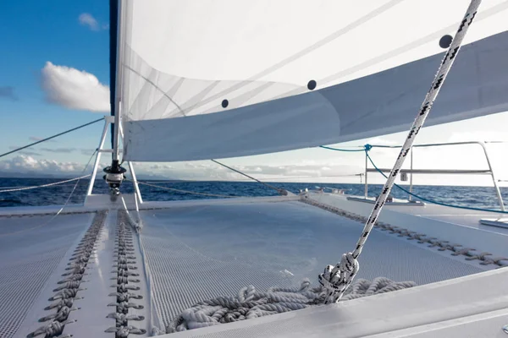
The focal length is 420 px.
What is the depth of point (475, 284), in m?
1.329
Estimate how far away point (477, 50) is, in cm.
206.2
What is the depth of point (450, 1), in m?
2.105
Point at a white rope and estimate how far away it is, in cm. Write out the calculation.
Location: (272, 302)
Edge pixels: (157, 330), (414, 282)
Apparent span = √((414 - 157)² + (330 - 282)²) = 261 px
True span ≈ 90.0 cm
Depth = focal length × true span / apparent span = 420 × 90.0 / 261 = 144.8 cm
